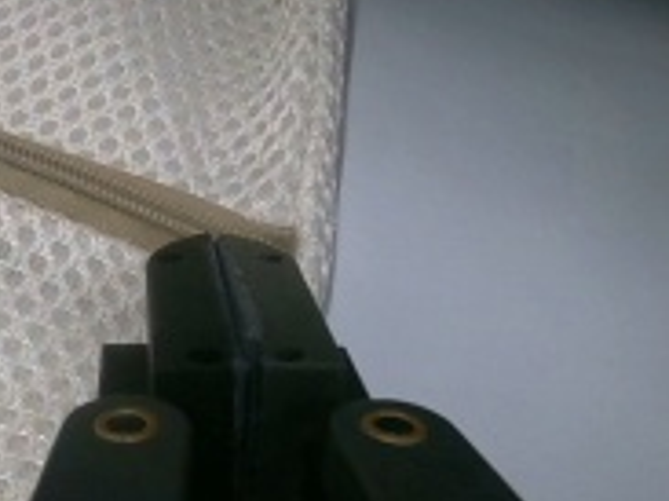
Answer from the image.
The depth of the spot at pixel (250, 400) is 7.5cm.
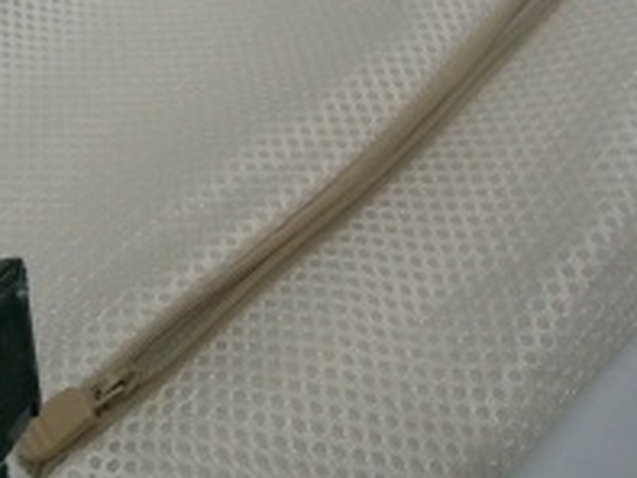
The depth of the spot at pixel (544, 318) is 15.0cm.
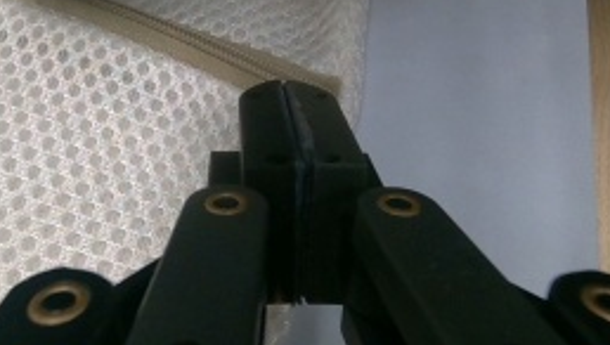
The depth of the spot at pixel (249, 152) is 8.0cm.
